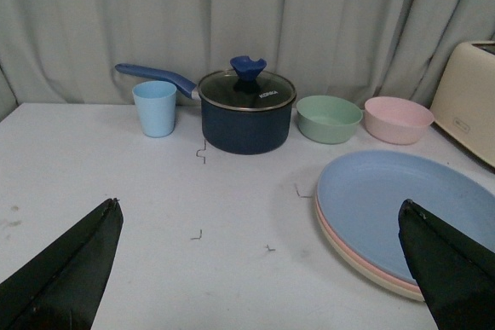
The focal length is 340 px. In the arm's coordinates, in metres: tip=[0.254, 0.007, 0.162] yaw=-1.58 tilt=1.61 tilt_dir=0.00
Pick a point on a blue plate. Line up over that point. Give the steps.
Blue plate: pixel (365, 185)
Going straight down, the gripper lands: below the picture
Offset right in the picture ≈ 0.205 m
Offset up in the picture ≈ 0.317 m
Picture right, in the arm's axes = (cos(yaw), sin(yaw)) = (cos(-1.58), sin(-1.58)) = (-0.009, -1.000)
Picture up, in the arm's axes = (-sin(yaw), cos(yaw)) = (1.000, -0.009)
Move = offset right · picture right + offset up · picture up = 0.205 · (-0.009, -1.000) + 0.317 · (1.000, -0.009) = (0.315, -0.208) m
New position = tip + move = (0.254, 0.007) + (0.315, -0.208) = (0.569, -0.201) m
Distance to move = √(0.315² + (-0.208)²) = 0.377 m
Lined up already (within 0.02 m)? 0.377 ≥ 0.02, so no
